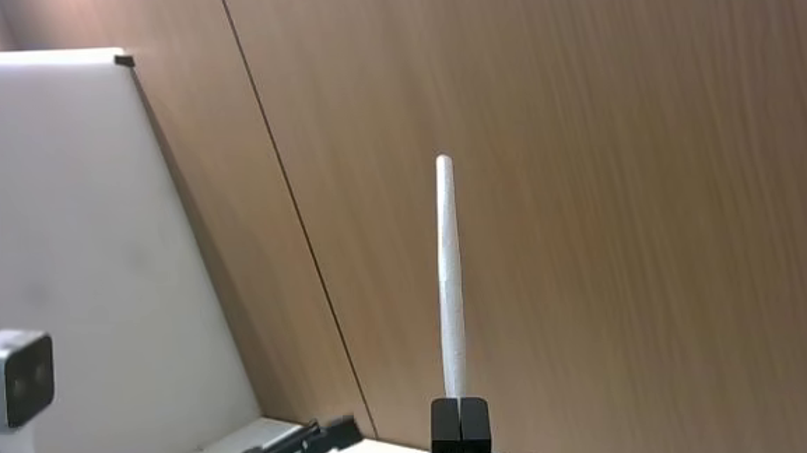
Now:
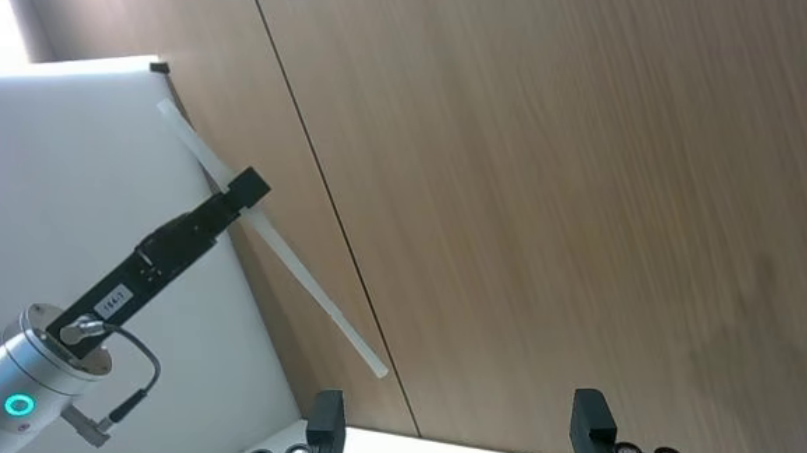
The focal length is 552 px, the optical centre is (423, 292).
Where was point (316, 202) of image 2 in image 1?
[279, 202]
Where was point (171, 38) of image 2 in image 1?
[138, 32]
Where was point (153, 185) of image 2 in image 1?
[113, 178]
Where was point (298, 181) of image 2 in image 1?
[262, 180]
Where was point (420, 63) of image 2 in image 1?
[382, 72]
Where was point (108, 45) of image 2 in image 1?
[71, 30]
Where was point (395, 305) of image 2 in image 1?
[354, 308]
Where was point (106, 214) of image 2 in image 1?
[64, 206]
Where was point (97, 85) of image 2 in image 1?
[56, 74]
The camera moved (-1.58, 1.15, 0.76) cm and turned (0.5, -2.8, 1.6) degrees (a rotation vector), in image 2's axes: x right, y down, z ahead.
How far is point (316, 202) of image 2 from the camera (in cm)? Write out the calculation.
Match in image 1: (279, 202)
Lens distortion: small
With the camera's turn undone = (279, 202) rotated by (-0.5, 2.8, -1.6) degrees = (305, 212)
Shift in x = 305 − 316 = -11 px
Pixels from centre = 305 − 423 = -118 px
Depth = (focal length × move right − pixels from centre × move ahead) ÷ shift = (552 × (-1.58) − (-118) × 0.76) ÷ (-11) = (-872.16 − (-89.68)) ÷ (-11) = -782.48 ÷ (-11) = 71.1 cm
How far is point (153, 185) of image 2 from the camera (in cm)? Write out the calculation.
Match in image 1: (113, 178)
Lens distortion: small
With the camera's turn undone = (113, 178) rotated by (-0.5, 2.8, -1.6) degrees = (145, 194)
Shift in y = 194 − 185 = 9 px, too small to triangulate
Depth by eye ≈ 82.6 cm
